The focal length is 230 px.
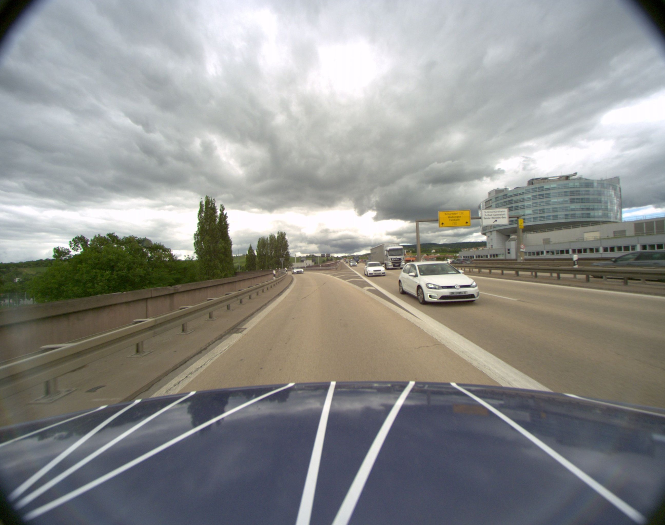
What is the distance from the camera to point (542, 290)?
9.63 m

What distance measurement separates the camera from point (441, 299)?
9174mm

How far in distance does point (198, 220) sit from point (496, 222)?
47526mm

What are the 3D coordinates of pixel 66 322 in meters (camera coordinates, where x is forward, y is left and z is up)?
(3.80, 4.35, -0.93)

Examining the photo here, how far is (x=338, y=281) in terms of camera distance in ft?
66.2

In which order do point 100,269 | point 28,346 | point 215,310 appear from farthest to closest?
point 100,269 > point 215,310 > point 28,346

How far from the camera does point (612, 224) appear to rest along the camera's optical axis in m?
59.4

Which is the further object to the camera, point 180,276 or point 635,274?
point 180,276

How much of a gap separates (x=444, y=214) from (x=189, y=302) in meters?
34.9

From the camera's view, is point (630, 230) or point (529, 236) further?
point (529, 236)

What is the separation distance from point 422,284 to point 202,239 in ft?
134

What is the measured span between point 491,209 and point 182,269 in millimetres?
51469

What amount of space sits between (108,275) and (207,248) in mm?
12644

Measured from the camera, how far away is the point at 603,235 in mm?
61253

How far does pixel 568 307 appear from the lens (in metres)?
6.81

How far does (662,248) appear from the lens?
50.5 metres

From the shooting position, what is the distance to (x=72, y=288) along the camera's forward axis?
88.3 ft

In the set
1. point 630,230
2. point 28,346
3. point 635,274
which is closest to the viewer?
point 28,346

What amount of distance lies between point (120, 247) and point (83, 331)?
38.2m

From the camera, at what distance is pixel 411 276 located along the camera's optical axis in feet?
31.4

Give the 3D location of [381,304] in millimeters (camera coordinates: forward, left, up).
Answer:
(8862, -1808, -1500)

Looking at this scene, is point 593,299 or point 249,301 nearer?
point 593,299

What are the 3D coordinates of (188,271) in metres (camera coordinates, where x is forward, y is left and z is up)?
(40.21, 25.04, -1.09)
